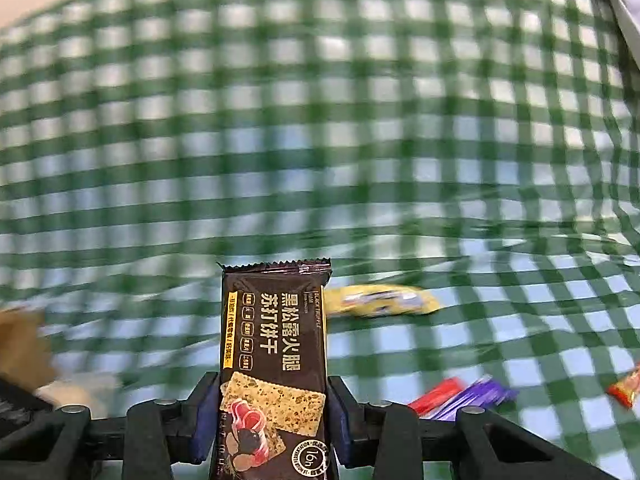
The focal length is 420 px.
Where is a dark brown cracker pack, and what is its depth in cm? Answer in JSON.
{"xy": [274, 374], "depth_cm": 13.7}
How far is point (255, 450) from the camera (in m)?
0.118
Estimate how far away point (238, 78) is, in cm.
47.9
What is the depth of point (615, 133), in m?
0.442
